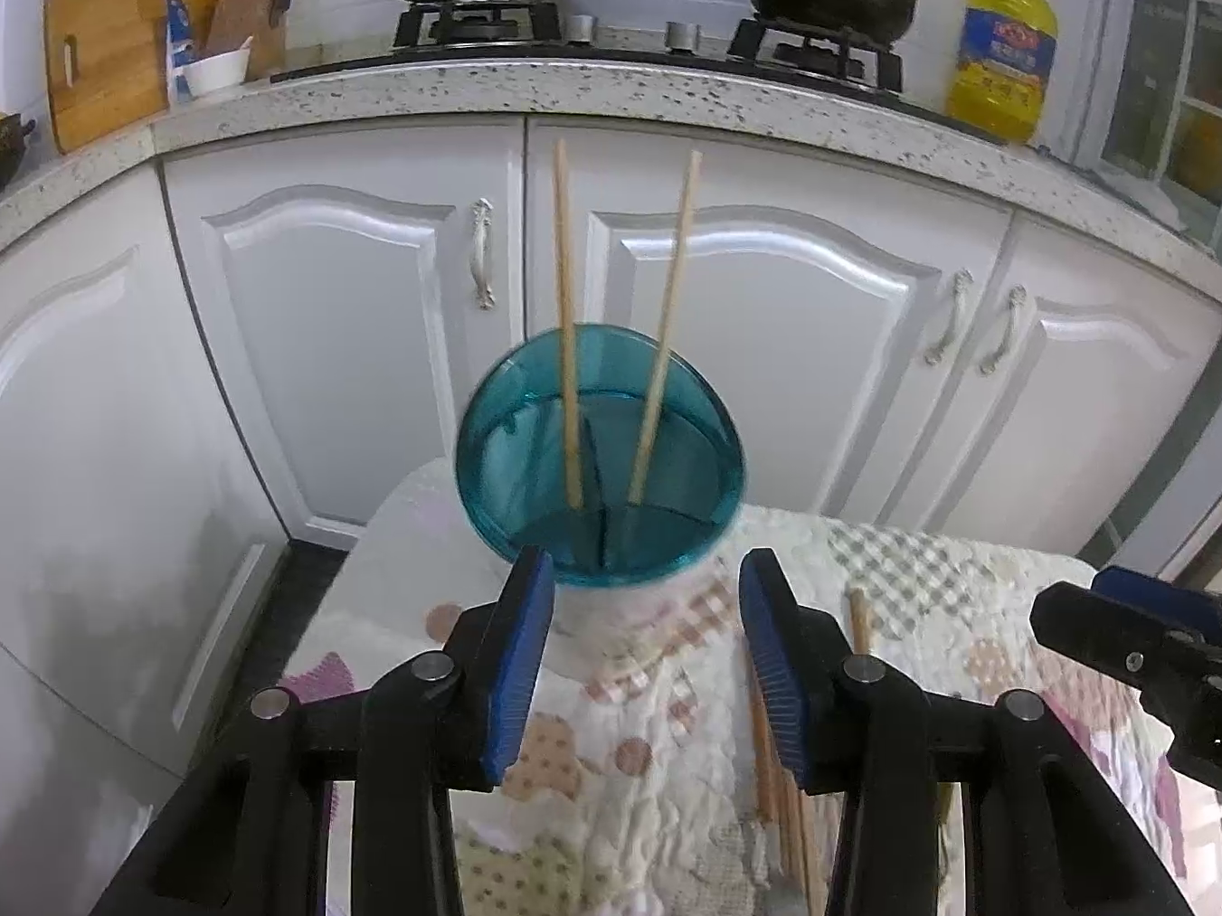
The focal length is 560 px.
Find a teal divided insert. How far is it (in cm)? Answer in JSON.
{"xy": [598, 466], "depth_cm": 27.7}
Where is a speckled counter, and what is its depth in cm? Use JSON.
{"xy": [562, 86], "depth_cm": 35.4}
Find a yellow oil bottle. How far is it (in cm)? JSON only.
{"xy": [1005, 50], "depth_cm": 57.9}
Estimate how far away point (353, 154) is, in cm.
40.5
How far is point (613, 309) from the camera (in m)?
0.51
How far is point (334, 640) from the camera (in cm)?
26.4
